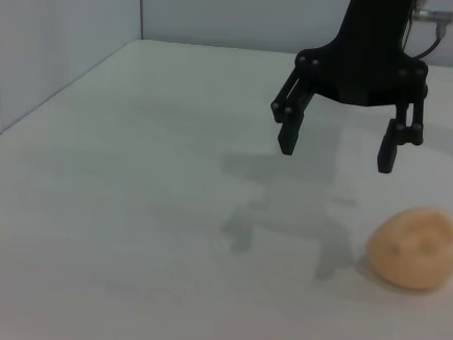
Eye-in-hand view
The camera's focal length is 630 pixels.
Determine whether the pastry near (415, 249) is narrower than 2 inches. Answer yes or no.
No.
